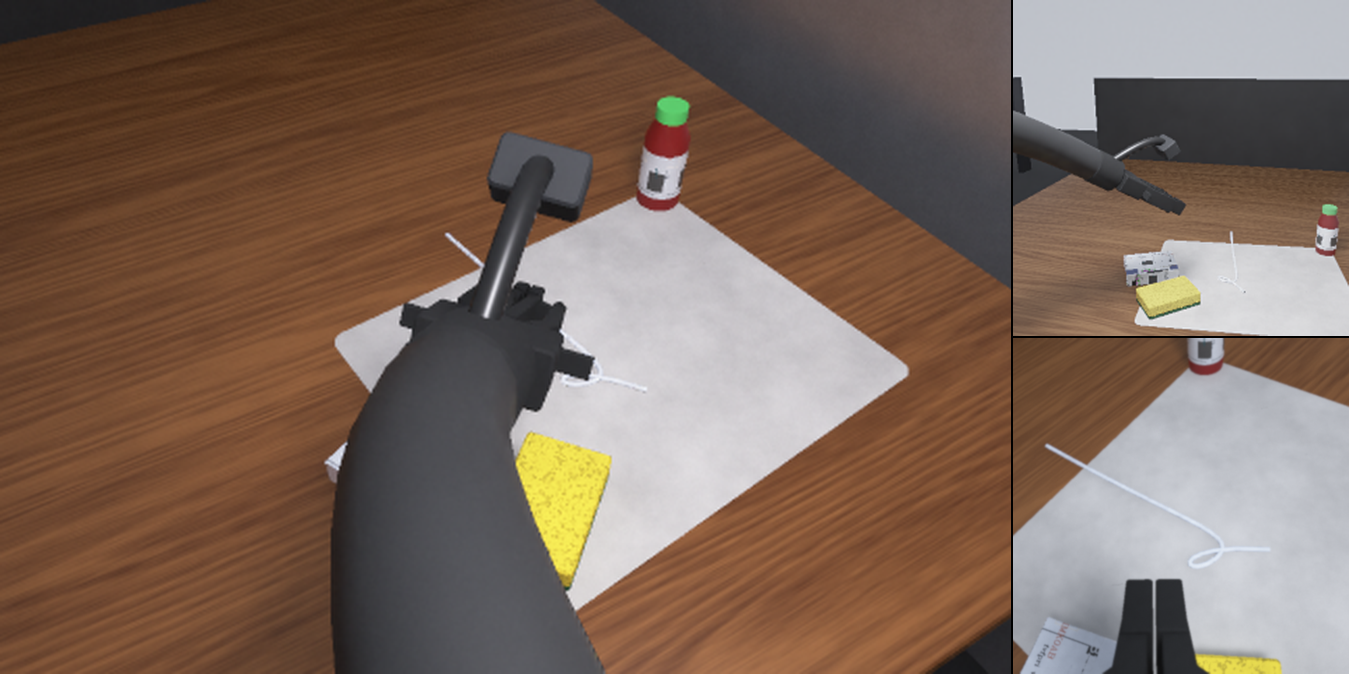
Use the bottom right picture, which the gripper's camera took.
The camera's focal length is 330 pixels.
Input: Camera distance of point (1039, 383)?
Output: 0.433 m.
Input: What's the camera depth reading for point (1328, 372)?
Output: 0.408 m.
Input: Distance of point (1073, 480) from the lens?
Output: 0.342 m.
